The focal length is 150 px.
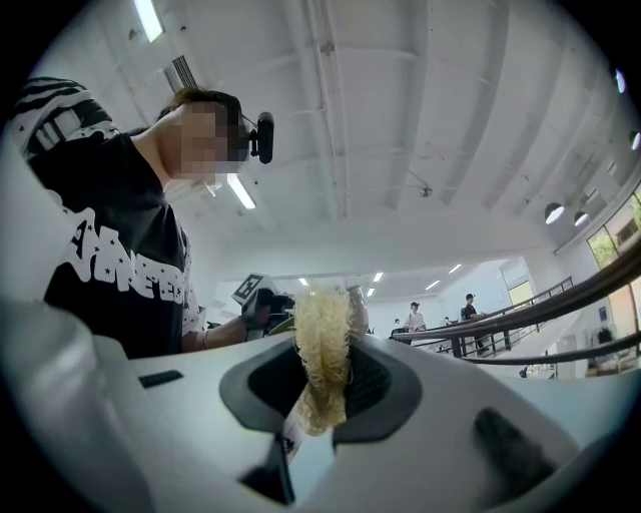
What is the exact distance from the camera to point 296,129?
1.756 meters

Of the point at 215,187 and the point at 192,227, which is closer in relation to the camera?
the point at 215,187

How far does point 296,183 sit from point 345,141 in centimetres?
109.4

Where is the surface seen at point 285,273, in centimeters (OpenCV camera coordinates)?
(-73.6, 30.3, 296.8)

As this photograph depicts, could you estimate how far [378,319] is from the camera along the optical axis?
5318mm

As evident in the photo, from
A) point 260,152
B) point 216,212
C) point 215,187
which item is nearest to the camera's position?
point 260,152

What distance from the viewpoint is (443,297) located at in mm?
5098

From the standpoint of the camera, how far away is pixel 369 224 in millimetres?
3157

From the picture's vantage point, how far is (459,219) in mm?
2933

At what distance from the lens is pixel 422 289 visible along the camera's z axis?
5.387 metres

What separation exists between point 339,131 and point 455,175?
270.2 cm

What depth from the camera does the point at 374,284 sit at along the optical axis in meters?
5.462

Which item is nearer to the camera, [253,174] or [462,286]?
[253,174]

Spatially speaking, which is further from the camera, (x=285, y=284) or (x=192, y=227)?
(x=285, y=284)

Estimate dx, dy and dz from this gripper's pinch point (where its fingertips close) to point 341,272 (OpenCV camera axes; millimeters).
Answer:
(350, 217, 2751)

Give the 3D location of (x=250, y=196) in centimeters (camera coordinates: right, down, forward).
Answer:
(-110.4, -93.6, 211.5)

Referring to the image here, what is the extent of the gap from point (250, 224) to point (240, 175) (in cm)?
126.5

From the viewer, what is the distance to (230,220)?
299.5cm

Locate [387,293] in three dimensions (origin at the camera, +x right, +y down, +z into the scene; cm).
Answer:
(250.3, 137.6, 560.1)

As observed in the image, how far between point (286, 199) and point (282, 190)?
0.218 meters

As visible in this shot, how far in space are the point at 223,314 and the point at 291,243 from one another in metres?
2.193

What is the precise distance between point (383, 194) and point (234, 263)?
140.78 inches

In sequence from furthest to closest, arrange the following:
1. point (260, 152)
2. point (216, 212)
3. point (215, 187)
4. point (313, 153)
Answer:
point (216, 212), point (313, 153), point (215, 187), point (260, 152)

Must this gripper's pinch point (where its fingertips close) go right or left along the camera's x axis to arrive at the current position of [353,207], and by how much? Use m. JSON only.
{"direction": "right", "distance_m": 0.661}

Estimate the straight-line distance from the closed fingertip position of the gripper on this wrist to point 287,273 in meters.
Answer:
2.954

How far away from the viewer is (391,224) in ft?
10.192

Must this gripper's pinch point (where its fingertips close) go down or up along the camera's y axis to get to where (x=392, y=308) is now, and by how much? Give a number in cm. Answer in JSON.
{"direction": "down", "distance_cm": 187.0}
